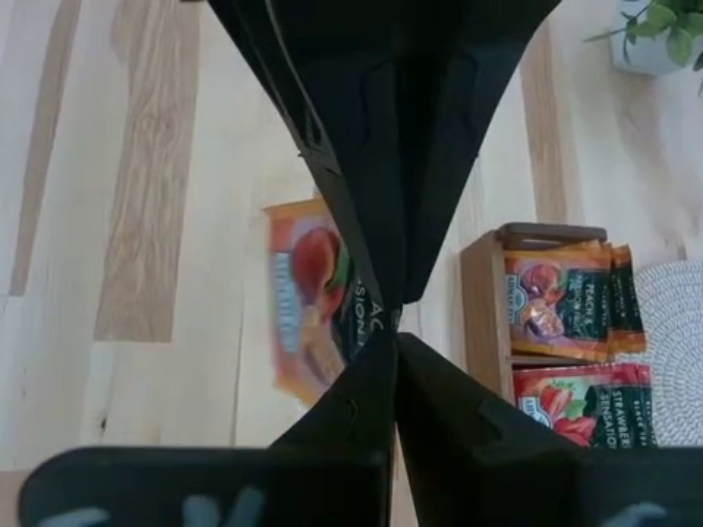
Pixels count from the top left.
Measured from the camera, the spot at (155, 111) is 13.3 inches away.
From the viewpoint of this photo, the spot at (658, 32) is 13.7 inches away.
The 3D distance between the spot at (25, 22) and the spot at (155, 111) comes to 4.5 inches.
